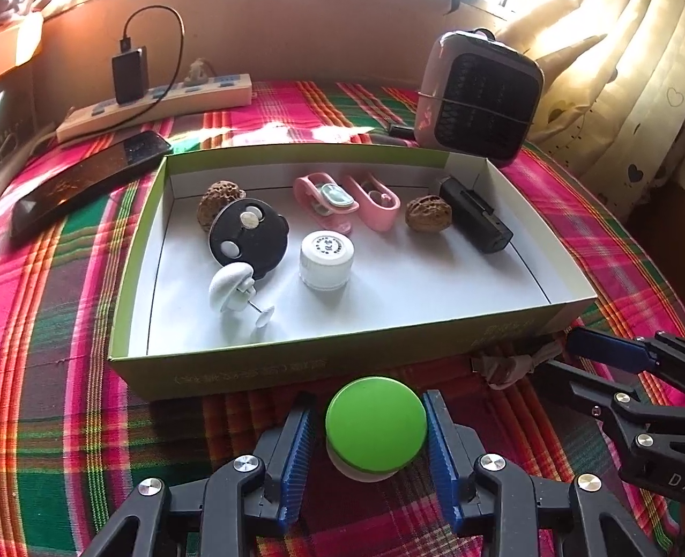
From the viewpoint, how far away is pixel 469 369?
15.0 centimetres

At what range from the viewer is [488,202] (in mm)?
244

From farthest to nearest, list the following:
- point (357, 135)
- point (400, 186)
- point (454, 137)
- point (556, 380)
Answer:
1. point (357, 135)
2. point (454, 137)
3. point (400, 186)
4. point (556, 380)

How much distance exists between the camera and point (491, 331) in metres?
0.141

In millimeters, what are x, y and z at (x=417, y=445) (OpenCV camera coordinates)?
(24, 53, 95)

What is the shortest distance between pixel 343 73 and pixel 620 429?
1.861ft

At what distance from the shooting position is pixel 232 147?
19.3 centimetres

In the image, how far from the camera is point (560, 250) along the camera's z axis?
6.98 inches

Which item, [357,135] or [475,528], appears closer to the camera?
[475,528]

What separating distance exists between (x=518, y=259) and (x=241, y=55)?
481 millimetres

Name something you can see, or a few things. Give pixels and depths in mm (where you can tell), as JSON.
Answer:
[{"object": "black disc", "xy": [250, 236], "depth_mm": 164}, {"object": "charger", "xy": [129, 76]}, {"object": "fan heater", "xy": [479, 95], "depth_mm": 250}, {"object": "phone", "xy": [94, 178]}, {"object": "green-lidded white jar", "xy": [374, 427], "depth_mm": 99}, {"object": "green box", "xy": [282, 374], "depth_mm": 122}]

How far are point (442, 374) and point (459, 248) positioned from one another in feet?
0.313

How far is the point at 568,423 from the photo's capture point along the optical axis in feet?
0.439

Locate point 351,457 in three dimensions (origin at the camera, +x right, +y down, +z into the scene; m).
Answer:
(0.002, 0.055, 0.092)

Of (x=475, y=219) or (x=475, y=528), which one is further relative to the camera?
(x=475, y=219)

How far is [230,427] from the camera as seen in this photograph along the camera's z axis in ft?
0.386

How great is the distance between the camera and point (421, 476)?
0.113 meters

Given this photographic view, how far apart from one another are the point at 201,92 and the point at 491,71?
30.2cm
